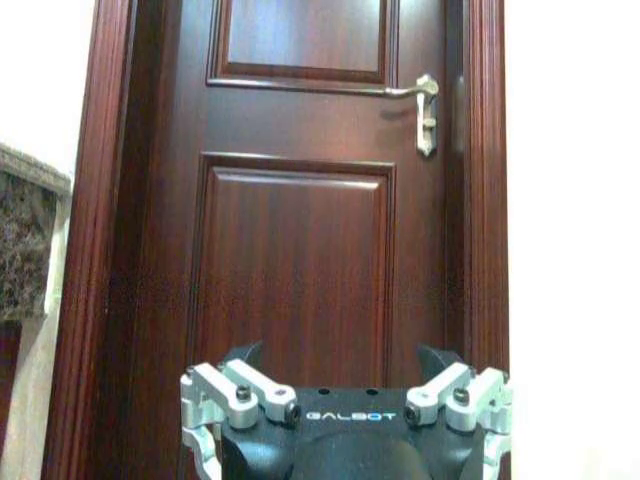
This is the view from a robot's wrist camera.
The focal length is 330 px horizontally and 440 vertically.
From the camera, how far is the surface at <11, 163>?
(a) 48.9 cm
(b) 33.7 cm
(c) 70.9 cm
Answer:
a
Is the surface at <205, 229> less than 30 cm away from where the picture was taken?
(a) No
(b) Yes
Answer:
a
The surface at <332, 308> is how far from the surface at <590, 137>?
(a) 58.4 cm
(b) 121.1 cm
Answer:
a
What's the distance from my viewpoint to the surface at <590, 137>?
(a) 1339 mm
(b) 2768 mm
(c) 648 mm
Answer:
c
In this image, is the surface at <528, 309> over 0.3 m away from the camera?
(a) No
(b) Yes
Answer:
b
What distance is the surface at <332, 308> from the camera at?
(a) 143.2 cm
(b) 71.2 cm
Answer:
b
